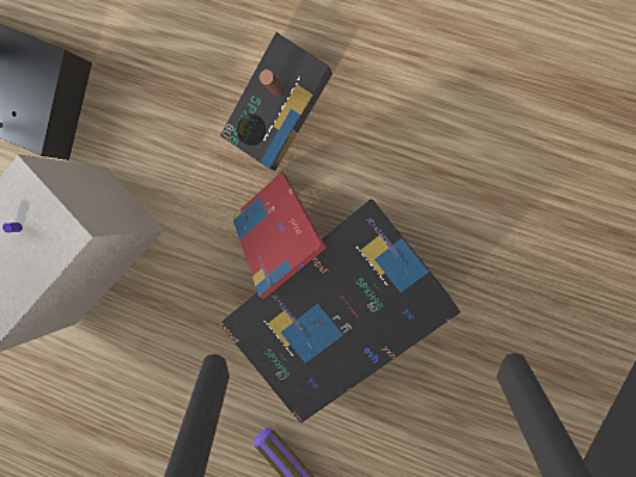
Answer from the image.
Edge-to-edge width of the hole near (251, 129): 2 centimetres
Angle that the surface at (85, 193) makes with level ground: 90 degrees
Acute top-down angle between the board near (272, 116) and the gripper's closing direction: 57 degrees
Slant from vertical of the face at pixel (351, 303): 90 degrees
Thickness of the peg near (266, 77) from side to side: 1 centimetre
